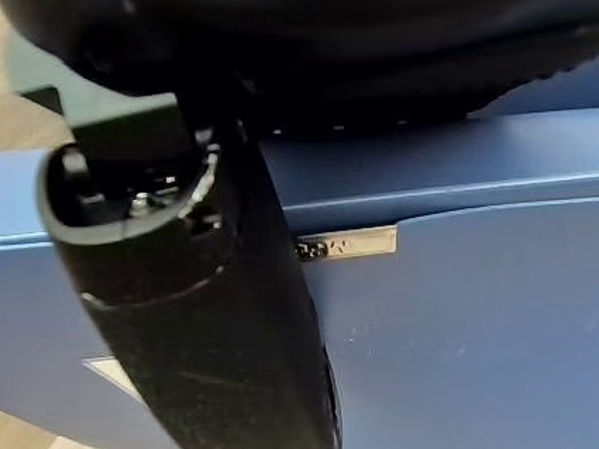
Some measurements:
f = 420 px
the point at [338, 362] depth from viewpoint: 0.10 metres
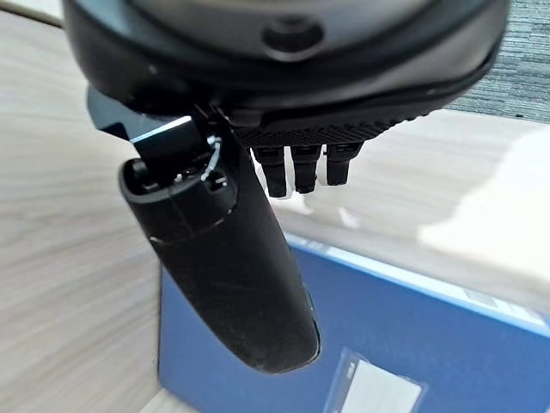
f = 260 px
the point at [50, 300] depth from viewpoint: 0.22 metres
